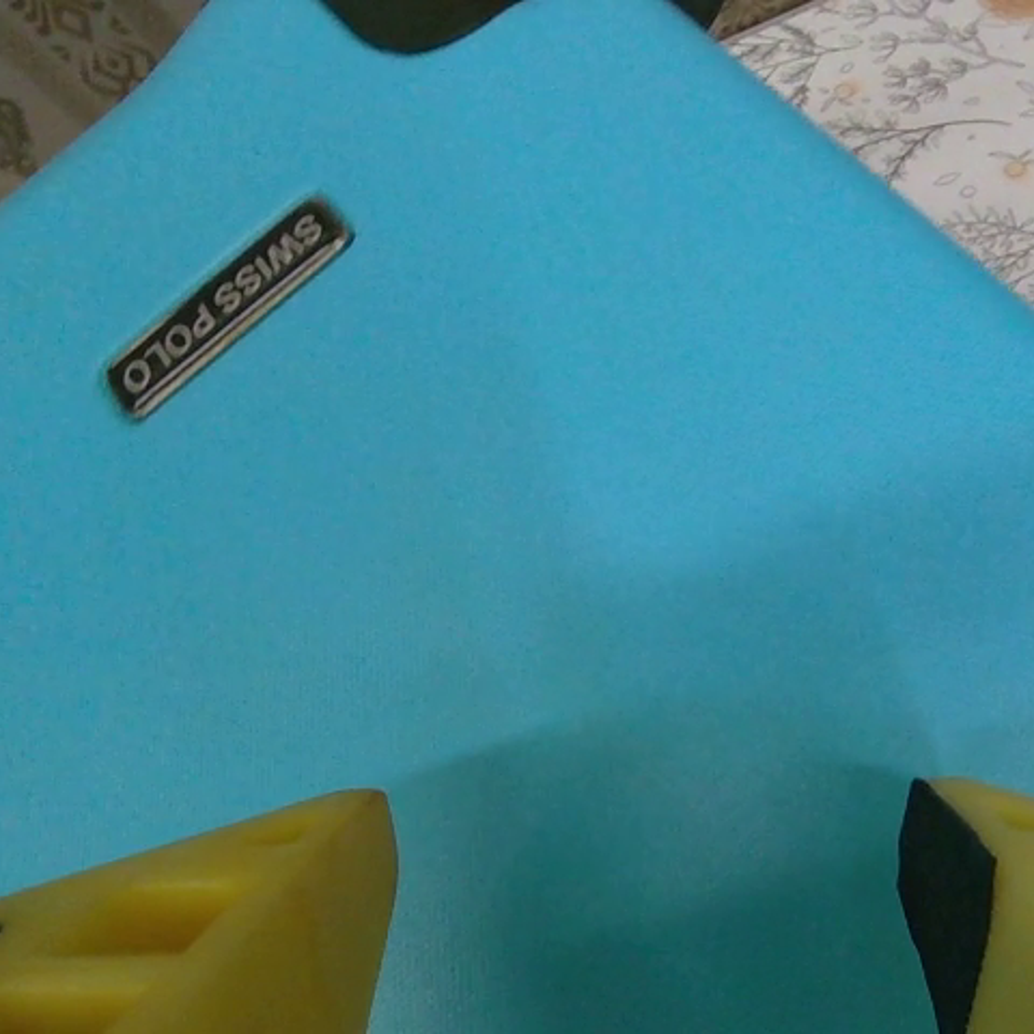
Guess how far the luggage is from the lens. Measure in centimetres. Reply in plain English. The range from the camera to the luggage is 12.7 cm.
Need to know how long the dark oblong badge is before moving on. Measure in centimetres. Reply in plain English. The longest visible dimension of the dark oblong badge is 5.3 cm.
